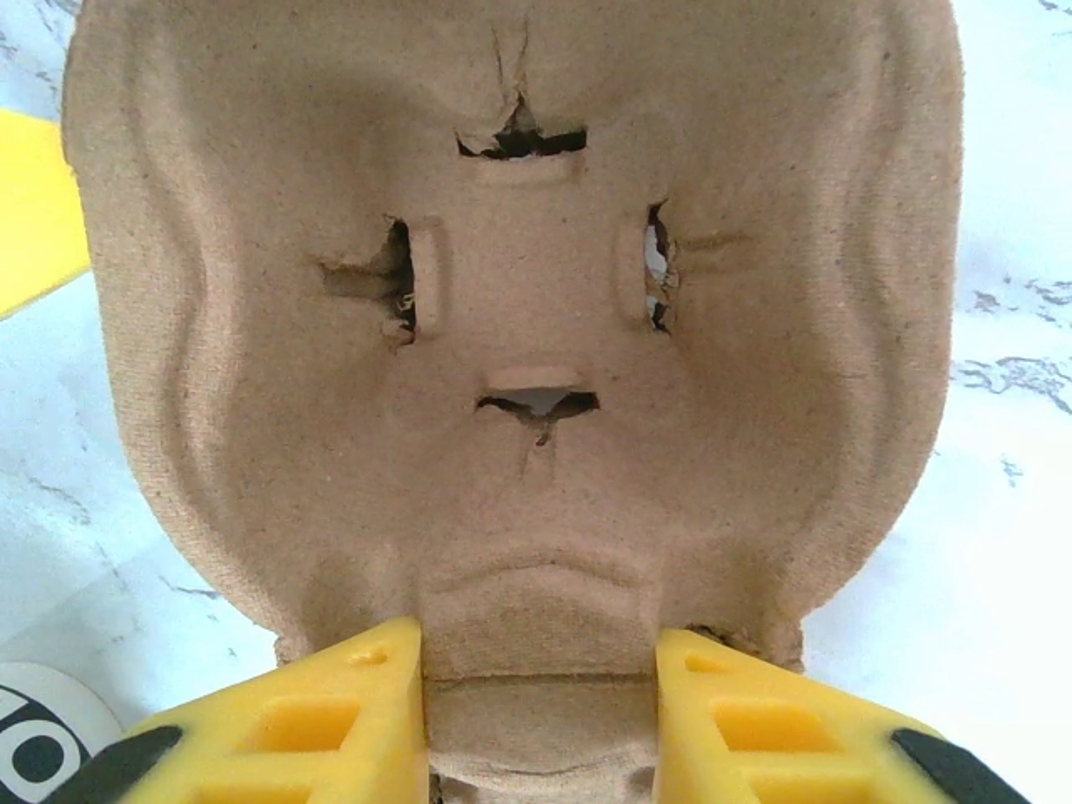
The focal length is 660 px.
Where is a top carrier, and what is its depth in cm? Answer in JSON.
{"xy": [521, 335], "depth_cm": 12.0}
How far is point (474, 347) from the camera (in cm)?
12.0
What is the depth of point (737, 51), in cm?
8.8
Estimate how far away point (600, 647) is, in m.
0.08
